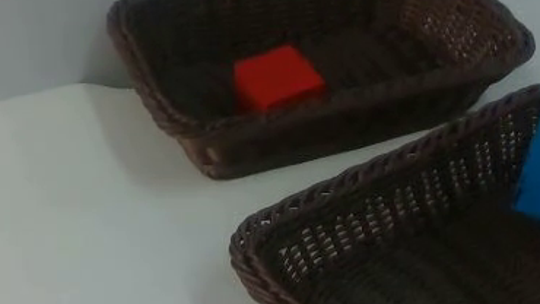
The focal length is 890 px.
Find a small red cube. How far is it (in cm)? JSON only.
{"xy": [276, 78], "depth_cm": 64.0}
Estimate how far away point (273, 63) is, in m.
0.651
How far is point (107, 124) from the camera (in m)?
0.708
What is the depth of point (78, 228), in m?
0.620
